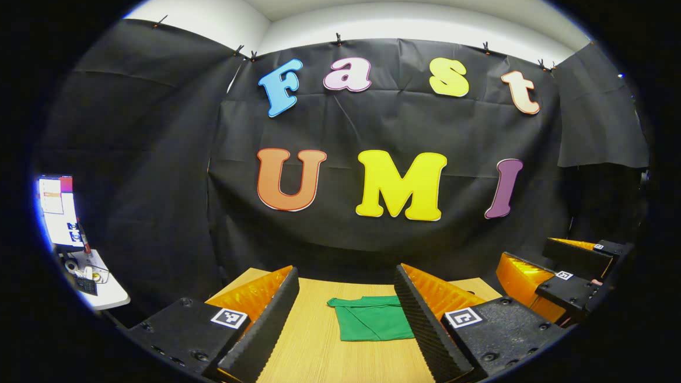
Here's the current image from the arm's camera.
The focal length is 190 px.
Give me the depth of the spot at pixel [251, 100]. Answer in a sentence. The camera depth at the spot at pixel [251, 100] is 26.4 inches.
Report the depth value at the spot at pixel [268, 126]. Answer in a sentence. The spot at pixel [268, 126] is at a depth of 26.9 inches.
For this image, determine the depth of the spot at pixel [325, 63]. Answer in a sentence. Along the camera's viewing axis, the spot at pixel [325, 63] is 25.6 inches out.
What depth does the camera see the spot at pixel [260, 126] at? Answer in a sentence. The distance between the lens and the spot at pixel [260, 126] is 26.9 inches.
